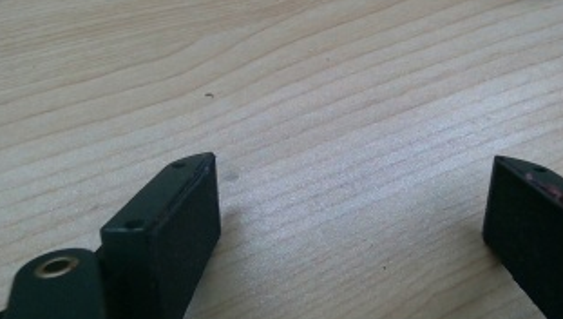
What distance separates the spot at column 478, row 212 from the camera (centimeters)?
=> 10.9cm
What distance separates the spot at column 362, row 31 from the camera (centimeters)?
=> 14.3cm
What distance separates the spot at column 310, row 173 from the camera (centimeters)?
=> 11.8cm
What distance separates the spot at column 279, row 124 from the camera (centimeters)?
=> 12.6cm
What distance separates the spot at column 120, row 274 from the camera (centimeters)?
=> 6.5cm
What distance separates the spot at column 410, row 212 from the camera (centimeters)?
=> 11.0cm
